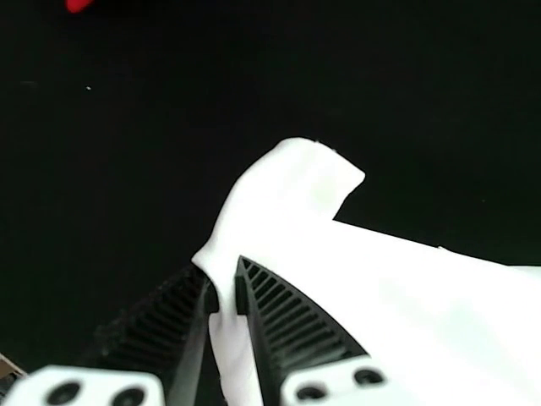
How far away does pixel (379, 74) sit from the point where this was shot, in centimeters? 19.1 centimeters, roughly.
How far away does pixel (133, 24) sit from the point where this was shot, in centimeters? 22.1 centimeters, roughly.
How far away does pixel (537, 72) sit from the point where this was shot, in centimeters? 17.5 centimeters, roughly.
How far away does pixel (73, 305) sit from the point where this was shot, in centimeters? 24.9 centimeters, roughly.
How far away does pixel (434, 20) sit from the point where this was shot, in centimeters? 18.3 centimeters, roughly.
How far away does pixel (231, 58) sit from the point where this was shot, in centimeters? 20.9 centimeters, roughly.
